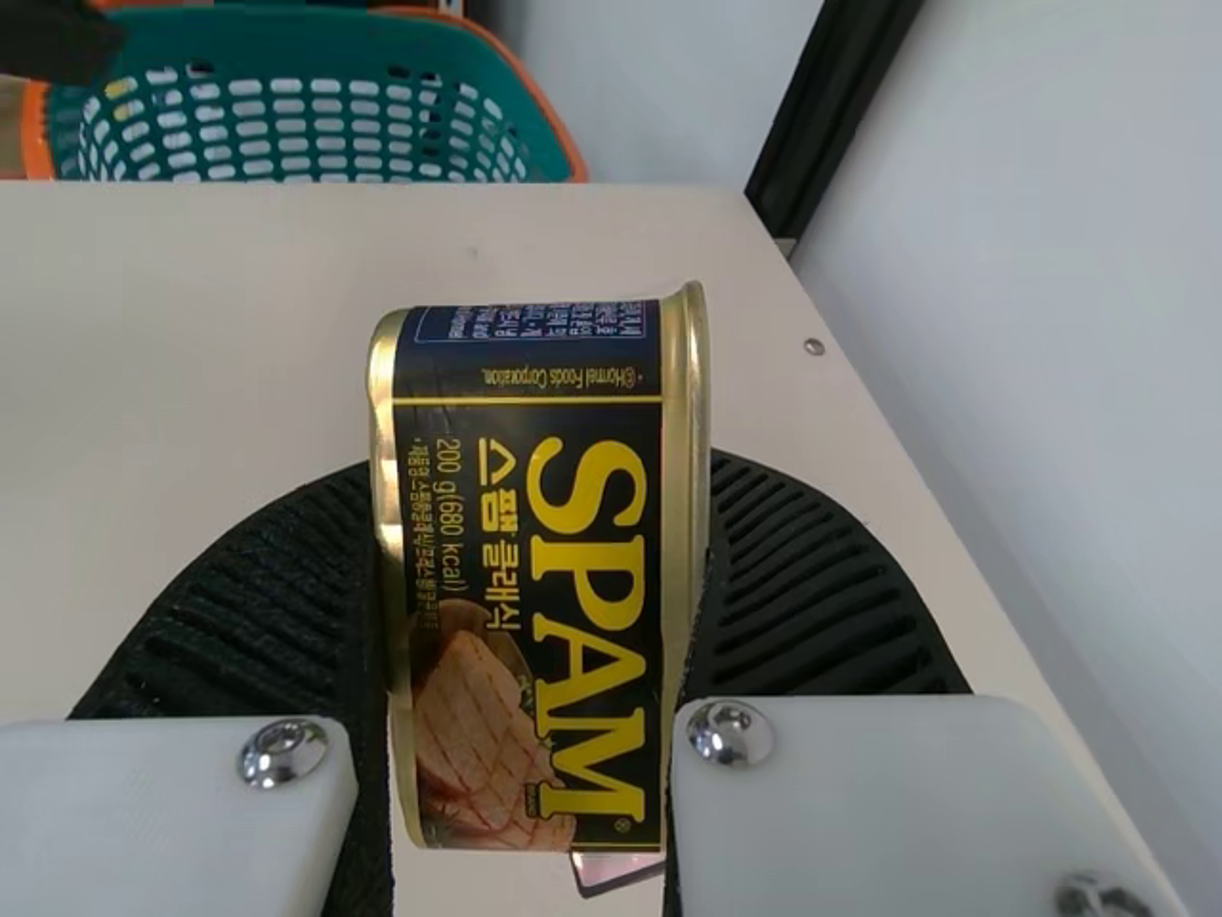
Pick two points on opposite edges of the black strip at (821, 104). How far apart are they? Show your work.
Physical span ≈ 5.4 cm
Opposite edges: (789, 88), (858, 124)
Span in pixels = √((858 − 789)² + (124 − 88)²) = 78 px
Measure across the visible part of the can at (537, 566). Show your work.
Physical span ≈ 7.6 cm
Opposite edges: (537, 304), (537, 849)
Span in pixels = 849 − 304 = 545 px
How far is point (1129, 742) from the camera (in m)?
0.37
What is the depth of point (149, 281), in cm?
40.4
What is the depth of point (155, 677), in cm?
7.4
